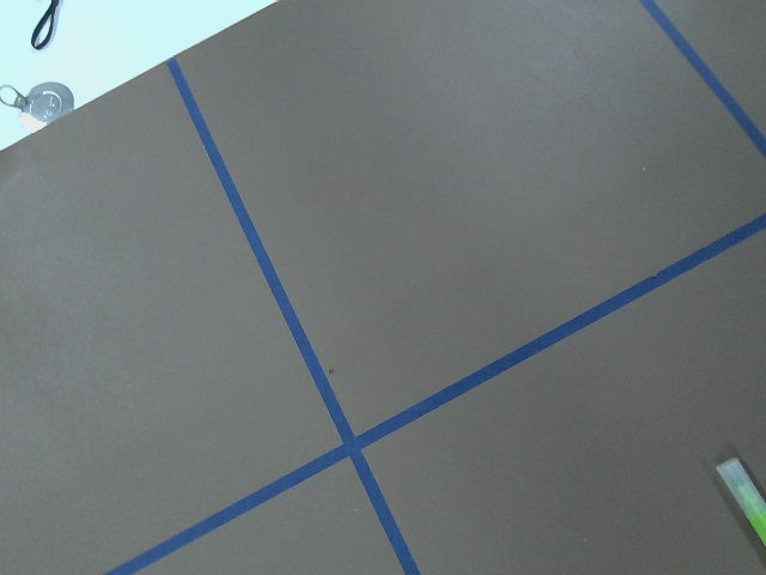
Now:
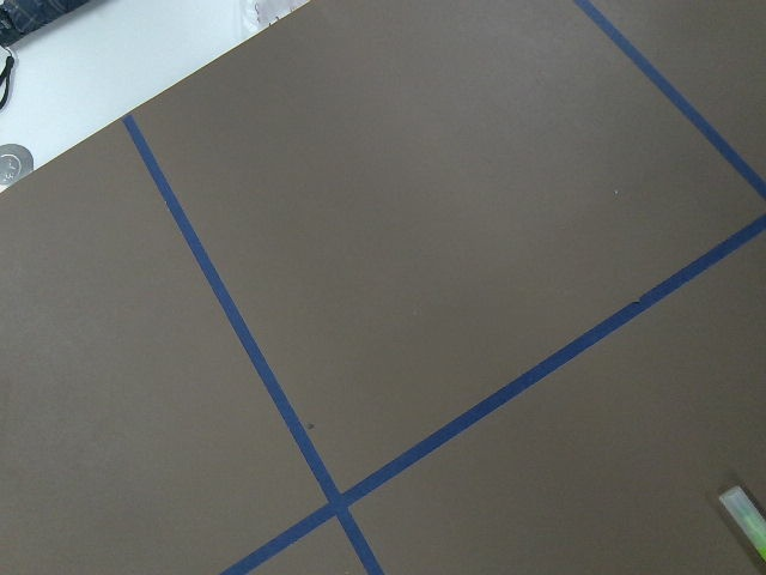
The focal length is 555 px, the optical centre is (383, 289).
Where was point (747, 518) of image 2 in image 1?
[741, 488]
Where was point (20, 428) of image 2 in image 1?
[55, 352]
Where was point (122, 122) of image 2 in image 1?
[167, 66]
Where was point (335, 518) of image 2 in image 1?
[349, 458]
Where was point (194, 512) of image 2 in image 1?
[216, 442]
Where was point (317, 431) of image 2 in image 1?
[337, 376]
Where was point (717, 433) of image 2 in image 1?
[720, 406]
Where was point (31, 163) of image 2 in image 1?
[72, 102]
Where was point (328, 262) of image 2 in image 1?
[358, 217]
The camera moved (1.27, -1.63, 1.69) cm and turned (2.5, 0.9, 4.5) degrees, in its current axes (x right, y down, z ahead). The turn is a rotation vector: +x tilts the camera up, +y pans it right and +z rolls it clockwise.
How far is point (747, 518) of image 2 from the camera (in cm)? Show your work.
Match in image 1: (741, 488)
Lens distortion: small
Without the rotation = (741, 488) rotated by (-2.5, -0.9, -4.5) degrees = (750, 485)
Disparity in y = 485 - 518 = -33 px
Pixels from centre = 485 - 289 = 196 px
Depth = (focal length * move down - pixels from centre * move ahead) / disparity = (555 * (-1.63) - 196 * 1.69) / (-33) = (-904.65 - 331.24) / (-33) = -1235.89 / (-33) = 37.5 cm
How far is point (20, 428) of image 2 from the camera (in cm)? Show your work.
Match in image 1: (55, 352)
Lens distortion: small
Without the rotation = (55, 352) rotated by (-2.5, -0.9, -4.5) degrees = (48, 404)
Disparity in x = 48 - 20 = 28 px
Pixels from centre = 48 - 383 = -335 px
Depth = (focal length * move right - pixels from centre * move ahead) / disparity = (555 * 1.27 - (-335) * 1.69) / 28 = (704.85 - (-566.15)) / 28 = 1271 / 28 = 45.4 cm
